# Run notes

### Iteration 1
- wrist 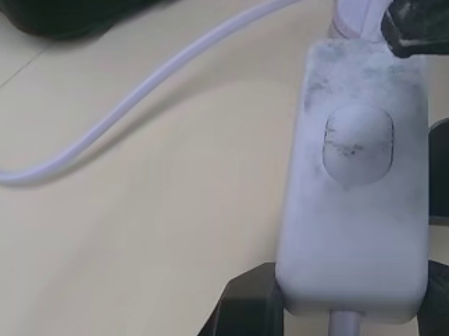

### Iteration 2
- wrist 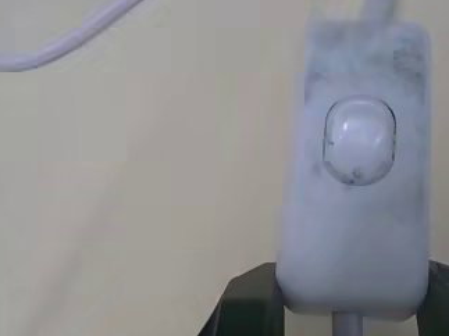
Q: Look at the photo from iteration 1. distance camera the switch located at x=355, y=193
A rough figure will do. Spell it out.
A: Nine centimetres.
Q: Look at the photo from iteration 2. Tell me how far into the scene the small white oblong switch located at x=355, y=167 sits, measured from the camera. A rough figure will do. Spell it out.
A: Nine centimetres.
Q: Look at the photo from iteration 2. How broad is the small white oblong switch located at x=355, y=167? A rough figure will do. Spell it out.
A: One centimetre.
